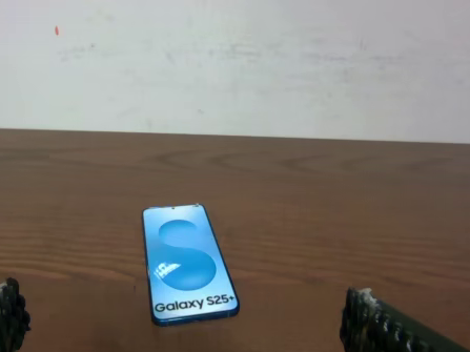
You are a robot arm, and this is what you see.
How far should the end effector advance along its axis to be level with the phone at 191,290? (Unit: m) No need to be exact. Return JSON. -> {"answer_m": 0.16}
